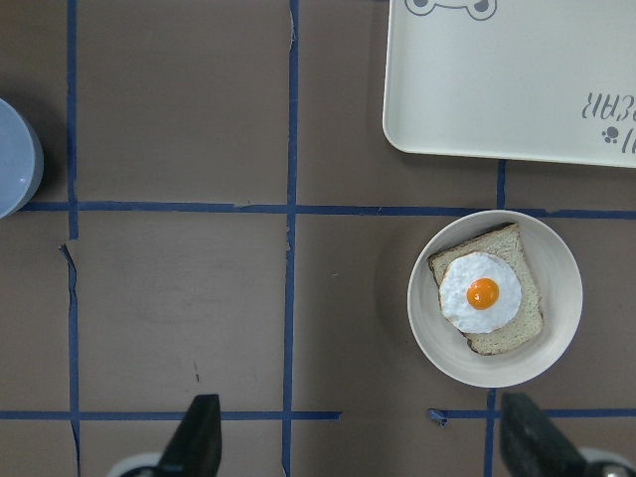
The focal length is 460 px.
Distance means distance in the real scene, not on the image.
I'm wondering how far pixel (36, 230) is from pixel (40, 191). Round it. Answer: 4 centimeters
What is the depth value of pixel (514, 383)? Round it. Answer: 52 centimeters
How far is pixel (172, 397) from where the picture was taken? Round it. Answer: 53 centimeters
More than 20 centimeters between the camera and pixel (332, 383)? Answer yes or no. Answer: yes
